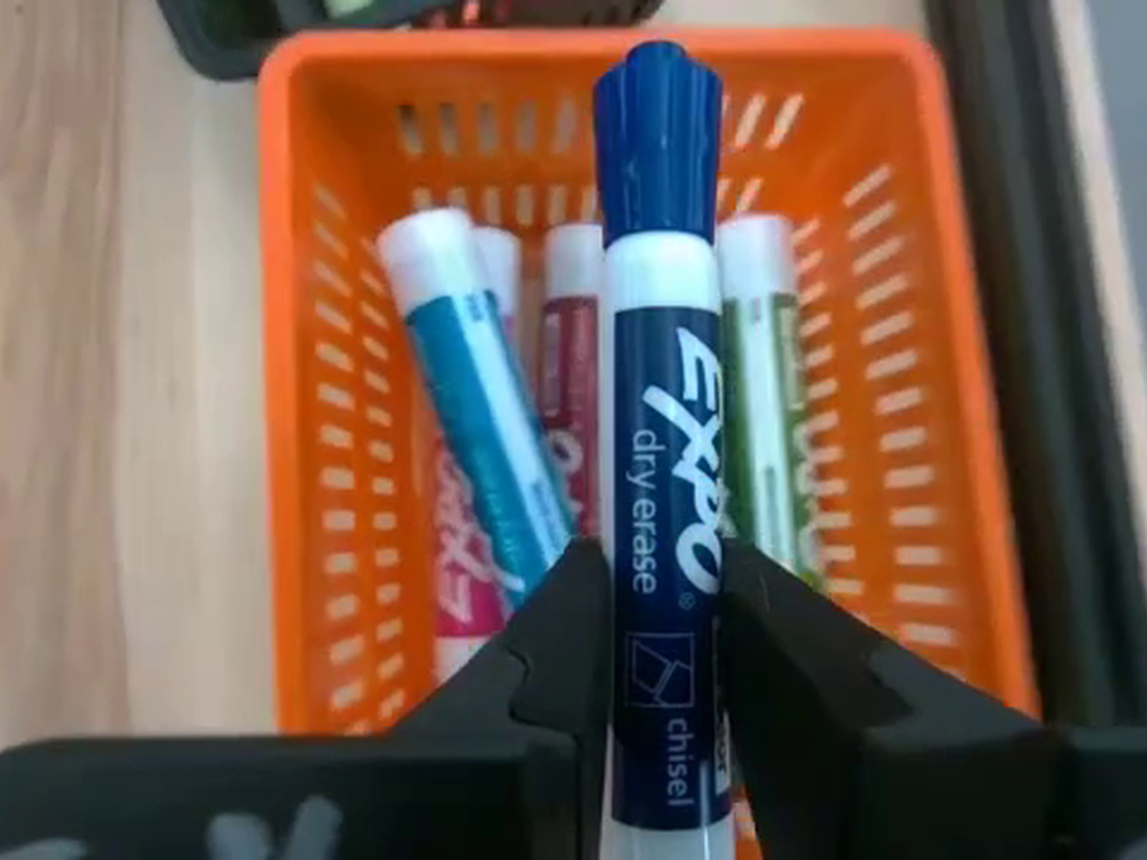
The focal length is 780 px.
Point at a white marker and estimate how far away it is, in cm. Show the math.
Position in the image: (660, 455)
Opposite edges: (613, 451), (720, 449)
Apparent span = sqrt((720 - 613)^2 + (451 - 449)^2) = 107 px
Actual span ≈ 1.3 cm
Depth = focal length * actual span / apparent span = 780 * 1.3 / 107 = 9.5 cm
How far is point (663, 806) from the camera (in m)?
0.089
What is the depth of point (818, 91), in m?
0.137
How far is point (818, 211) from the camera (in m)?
0.160
